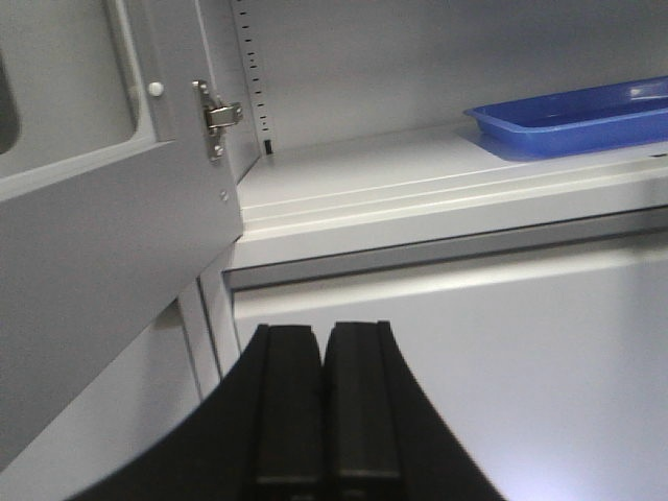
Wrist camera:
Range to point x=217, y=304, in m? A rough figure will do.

0.45 metres

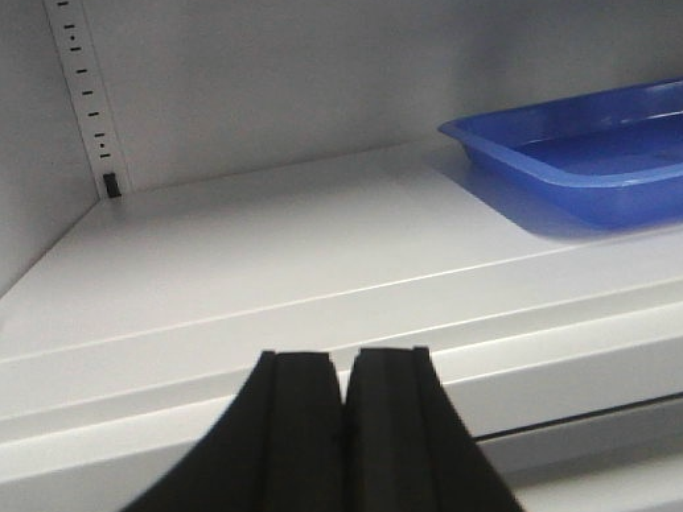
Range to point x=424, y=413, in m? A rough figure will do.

0.09 metres

